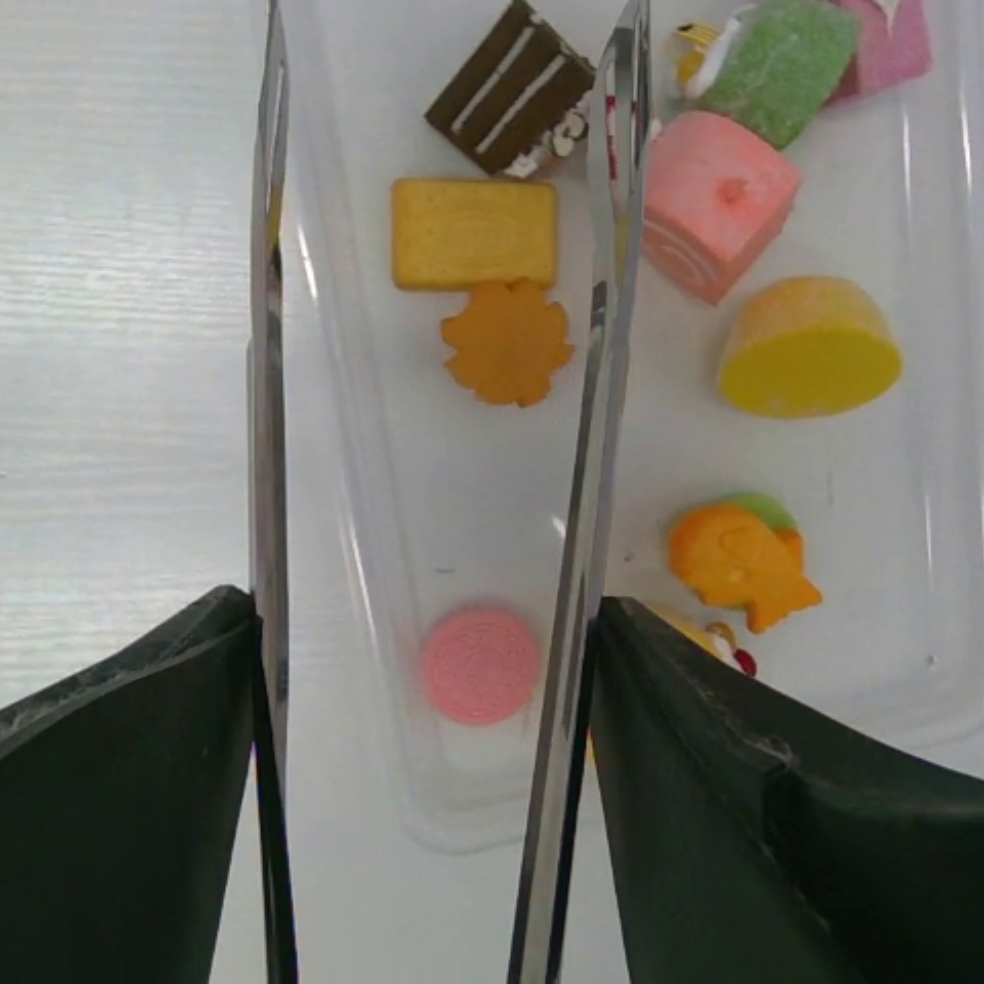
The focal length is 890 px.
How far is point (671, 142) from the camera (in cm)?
26.7
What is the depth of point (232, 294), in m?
0.30
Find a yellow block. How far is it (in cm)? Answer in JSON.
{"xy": [476, 226], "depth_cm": 29.4}
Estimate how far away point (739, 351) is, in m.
0.29
